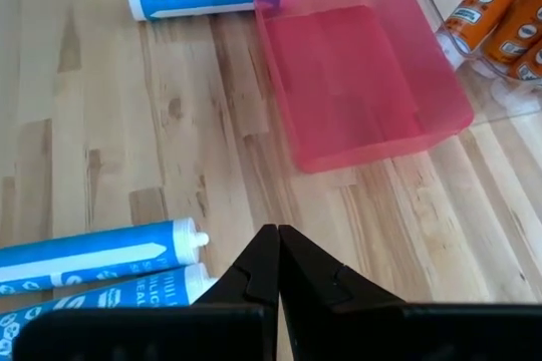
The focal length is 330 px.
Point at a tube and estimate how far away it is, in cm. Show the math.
Location: (107, 255)
Endpoints: (79, 235), (87, 281)
Span in the image = sqrt((87 - 79)^2 + (281 - 235)^2) = 47 px
Real span ≈ 4.4 cm
Depth = focal length * real span / span in the image = 330 * 4.4 / 47 = 30.9 cm
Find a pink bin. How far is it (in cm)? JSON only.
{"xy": [370, 96], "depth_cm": 41.7}
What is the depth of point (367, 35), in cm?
45.0
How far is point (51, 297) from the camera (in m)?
0.335
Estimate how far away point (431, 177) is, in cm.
37.9
